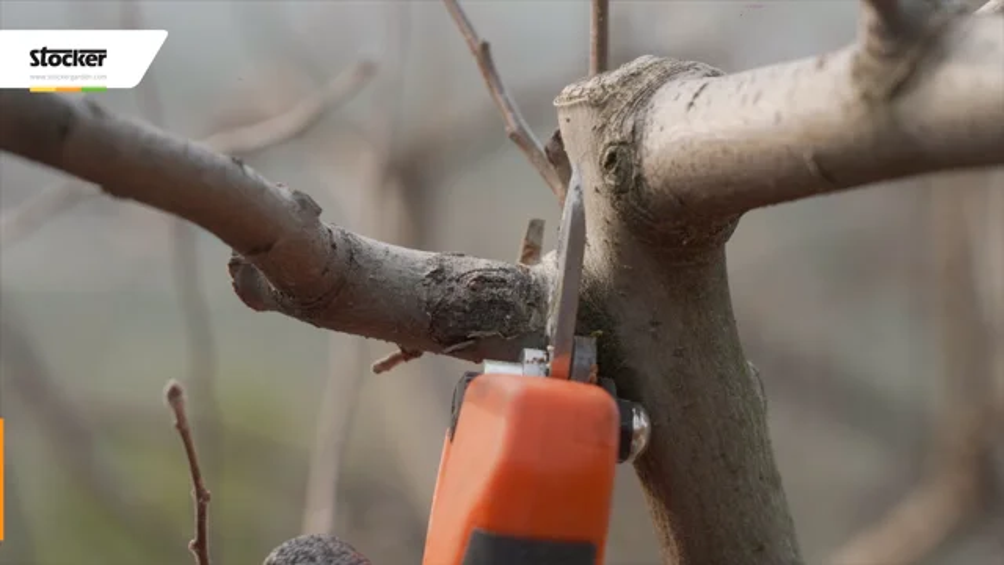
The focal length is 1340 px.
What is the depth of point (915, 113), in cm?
29.8
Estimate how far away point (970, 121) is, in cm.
29.1
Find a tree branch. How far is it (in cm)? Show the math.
Pixel: (796, 126)
Opposite edges: (573, 157), (1003, 98)
Apparent span = √((1003 − 573)² + (157 − 98)²) = 434 px
Real span ≈ 10.5 cm
Depth = focal length × real span ÷ apparent span = 1340 × 10.5 ÷ 434 = 32.4 cm
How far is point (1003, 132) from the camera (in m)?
0.289
